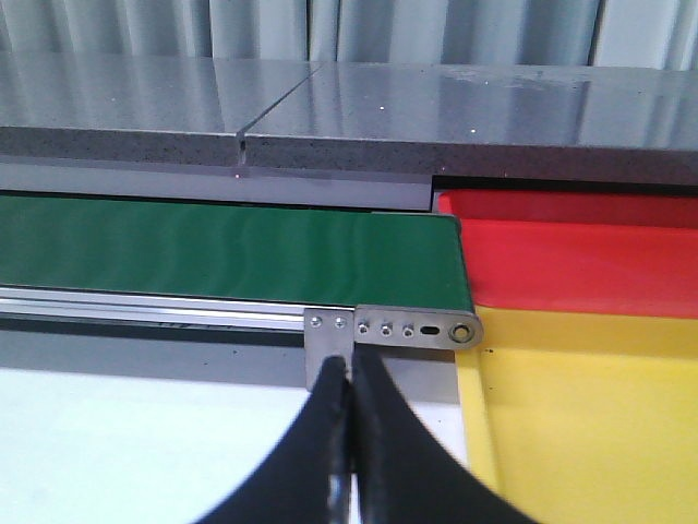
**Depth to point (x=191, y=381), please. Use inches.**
Point (x=191, y=381) sits about 15.2 in away.

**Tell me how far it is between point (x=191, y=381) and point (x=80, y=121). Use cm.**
They're about 43.7 cm apart.

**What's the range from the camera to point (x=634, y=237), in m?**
Its depth is about 0.581 m.

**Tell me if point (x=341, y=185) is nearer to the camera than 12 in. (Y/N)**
N

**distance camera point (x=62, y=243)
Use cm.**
42.4 cm, roughly.

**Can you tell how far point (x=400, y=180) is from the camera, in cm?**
It's about 62.8 cm away.

